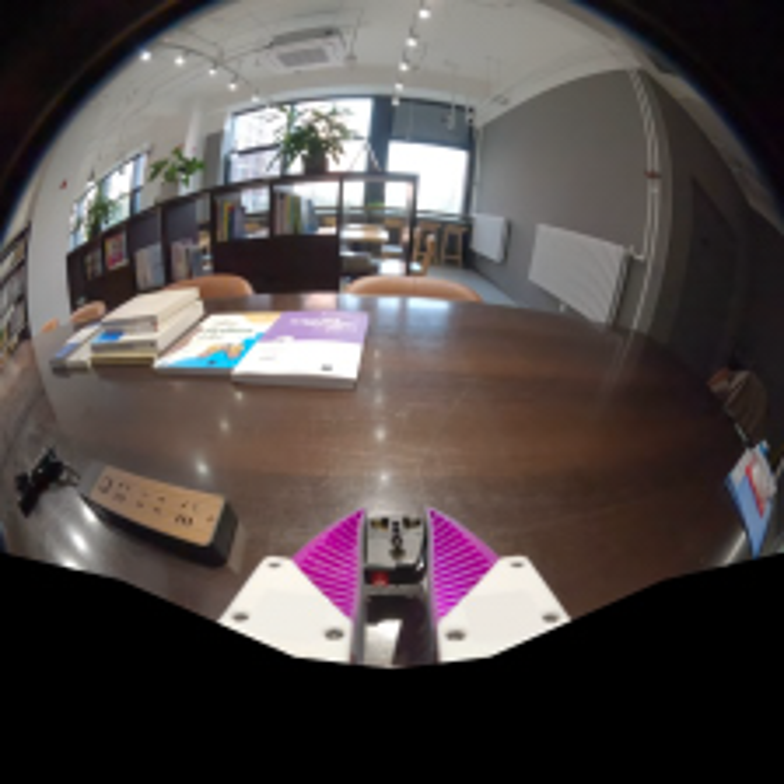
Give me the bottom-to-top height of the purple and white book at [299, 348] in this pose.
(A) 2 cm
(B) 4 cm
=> A
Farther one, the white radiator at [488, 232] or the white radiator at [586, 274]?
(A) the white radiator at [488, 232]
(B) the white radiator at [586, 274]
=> A
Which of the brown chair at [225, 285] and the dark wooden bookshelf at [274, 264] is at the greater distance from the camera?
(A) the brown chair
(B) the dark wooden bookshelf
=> B
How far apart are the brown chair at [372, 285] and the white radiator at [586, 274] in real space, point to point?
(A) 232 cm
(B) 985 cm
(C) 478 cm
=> A
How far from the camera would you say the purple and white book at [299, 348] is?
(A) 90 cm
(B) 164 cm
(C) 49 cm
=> C
